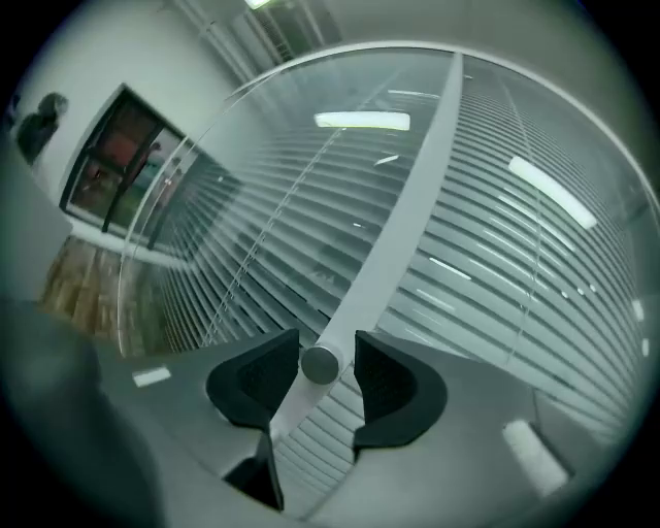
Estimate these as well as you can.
### hey which is further back, the small round metal knob @ <321, 364> or the point at <392, 131>
Use a full sentence.
Between the small round metal knob @ <321, 364> and the point at <392, 131>, the greater distance from the camera belongs to the point at <392, 131>.

### How far away does the point at <415, 348> sit from the point where this was shot? Answer in mm. Use a full sentence.
From the viewpoint of this photo, the point at <415, 348> is 66 millimeters away.

### Estimate how far from the lens the point at <264, 223> is. Answer in mm. Use a full sentence.
Seen from the camera, the point at <264, 223> lies at a depth of 216 millimeters.

### Compare the depth of the point at <366, 295> and the point at <372, 395>. Which is farther? Use a full sentence.
Comparing the point at <366, 295> with the point at <372, 395>, the object at greater depth is the point at <366, 295>.

### Next, the distance between the small round metal knob @ <321, 364> and the point at <264, 223>. Answer in mm. Use a full sentence.
The estimated distance from the point at <264, 223> to the small round metal knob @ <321, 364> is 197 millimeters.

### From the camera, how far is the point at <319, 136>? Answer in mm. Use a full sentence.
The distance between the lens and the point at <319, 136> is 237 millimeters.

### is the point at <450, 135> closer than 80 millimeters to the camera
True or false?
False

